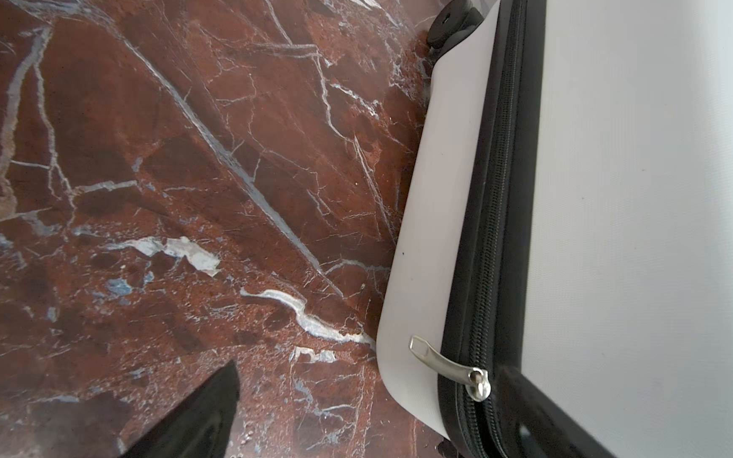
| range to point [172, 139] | 17.6 centimetres. |
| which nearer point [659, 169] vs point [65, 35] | Point [659, 169]. |
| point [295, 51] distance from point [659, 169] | 24.7 centimetres. |
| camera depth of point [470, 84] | 22.8 centimetres. |
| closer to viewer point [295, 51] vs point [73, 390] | Point [73, 390]. |
